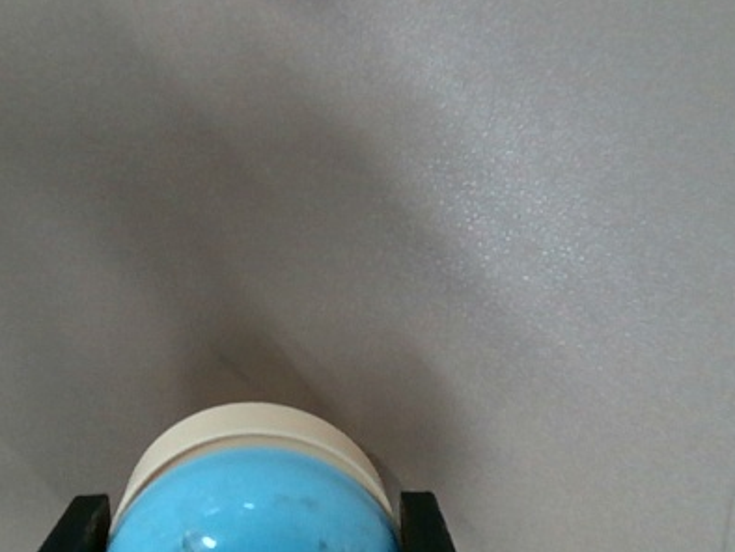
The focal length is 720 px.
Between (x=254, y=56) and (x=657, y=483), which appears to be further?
(x=657, y=483)

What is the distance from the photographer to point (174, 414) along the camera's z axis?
0.165 metres

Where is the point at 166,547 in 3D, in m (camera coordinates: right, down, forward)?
(-0.033, 0.045, 0.117)

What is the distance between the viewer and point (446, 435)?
6.67 inches

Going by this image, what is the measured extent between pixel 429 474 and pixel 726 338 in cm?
7.3

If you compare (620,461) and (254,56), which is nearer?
(254,56)

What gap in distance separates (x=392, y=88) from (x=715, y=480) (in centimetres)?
11.7

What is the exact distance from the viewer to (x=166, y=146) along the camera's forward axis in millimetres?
153

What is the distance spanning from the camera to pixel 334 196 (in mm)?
158

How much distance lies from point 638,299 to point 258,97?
95 mm

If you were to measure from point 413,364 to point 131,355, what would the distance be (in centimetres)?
6.4

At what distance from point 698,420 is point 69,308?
14.6cm

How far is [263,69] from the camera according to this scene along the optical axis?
15.2 centimetres

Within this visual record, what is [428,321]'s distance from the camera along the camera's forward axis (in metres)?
0.164

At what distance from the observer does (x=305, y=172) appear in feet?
0.513

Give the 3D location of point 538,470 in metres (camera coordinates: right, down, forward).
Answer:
(0.039, 0.045, 0.172)

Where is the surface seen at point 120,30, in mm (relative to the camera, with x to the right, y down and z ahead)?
(-53, -52, 148)

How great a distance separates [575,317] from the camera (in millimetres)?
166

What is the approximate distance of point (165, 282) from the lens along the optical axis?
0.159 m
